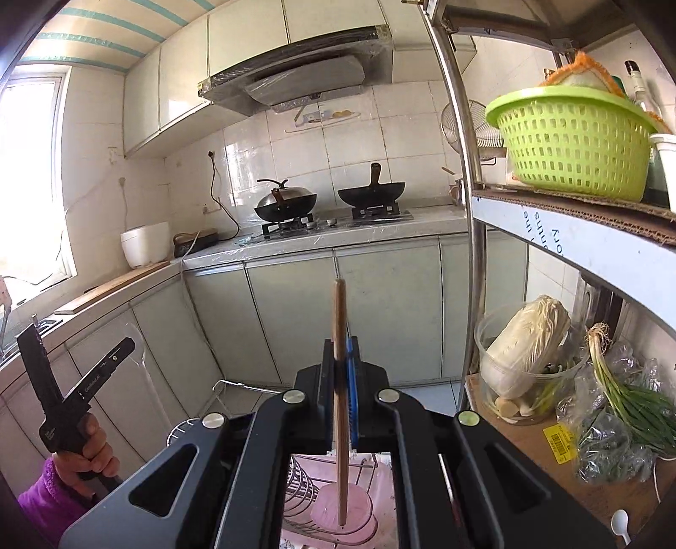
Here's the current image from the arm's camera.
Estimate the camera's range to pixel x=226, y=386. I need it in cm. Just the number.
132.0
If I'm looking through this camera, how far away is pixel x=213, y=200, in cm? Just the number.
154.2
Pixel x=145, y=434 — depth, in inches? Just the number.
27.1
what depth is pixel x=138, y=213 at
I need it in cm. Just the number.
128.9
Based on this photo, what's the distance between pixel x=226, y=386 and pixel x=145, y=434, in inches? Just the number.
25.4
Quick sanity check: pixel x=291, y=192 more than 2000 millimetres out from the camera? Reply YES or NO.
NO
